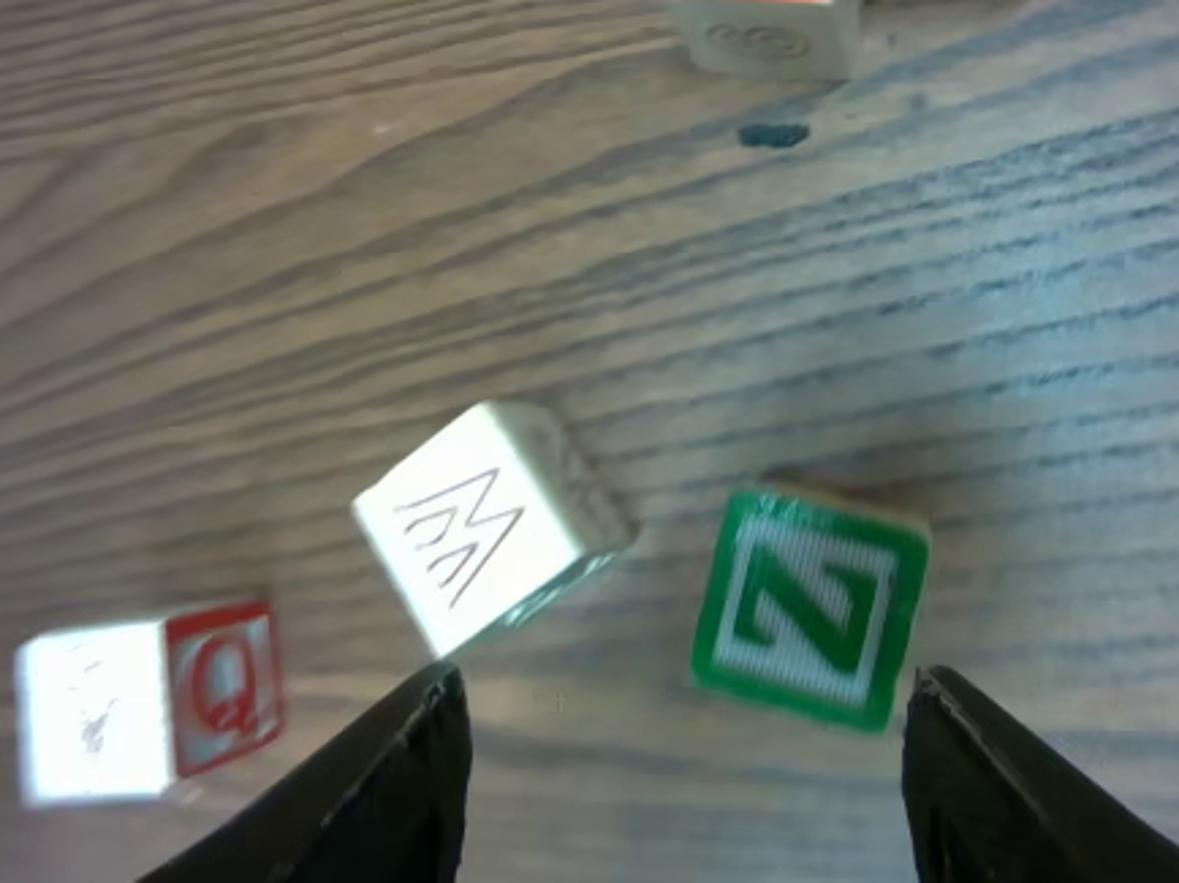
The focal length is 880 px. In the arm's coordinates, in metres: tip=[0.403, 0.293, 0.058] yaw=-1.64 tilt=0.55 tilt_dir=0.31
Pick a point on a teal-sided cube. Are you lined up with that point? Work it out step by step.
Teal-sided cube: pixel (819, 558)
Going straight down, the gripper lands at: (736, 648)
Gap right in the image ≈ 0.012 m
Gap up in the image ≈ 0.013 m
Image right, in the arm's axes = (cos(yaw), sin(yaw)) = (cos(-1.64), sin(-1.64)) = (-0.069, -0.998)
Image up, in the arm's axes = (-sin(yaw), cos(yaw)) = (0.998, -0.069)
Move = gap right × image right + gap up × image up = 0.012 × (-0.069, -0.998) + 0.013 × (0.998, -0.069) = (0.012, -0.013) m
New position = tip + move = (0.403, 0.293) + (0.012, -0.013) = (0.415, 0.280) m
Length of the move = √(0.012² + (-0.013)²) = 0.018 m
Lined up (within 0.02 m)? 0.018 < 0.02, so yes
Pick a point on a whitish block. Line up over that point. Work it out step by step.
Whitish block: pixel (493, 525)
Going straight down, the gripper lands at: (736, 648)
Gap right in the image ≈ -0.039 m
Gap up in the image ≈ 0.017 m
Image right, in the arm's axes = (cos(yaw), sin(yaw)) = (cos(-1.64), sin(-1.64)) = (-0.069, -0.998)
Image up, in the arm's axes = (-sin(yaw), cos(yaw)) = (0.998, -0.069)
Move = gap right × image right + gap up × image up = -0.039 × (-0.069, -0.998) + 0.017 × (0.998, -0.069) = (0.020, 0.038) m
New position = tip + move = (0.403, 0.293) + (0.020, 0.038) = (0.423, 0.331) m
Length of the move = √(0.020² + 0.038²) = 0.043 m
Lined up already (within 0.02 m)? 0.043 ≥ 0.02, so no
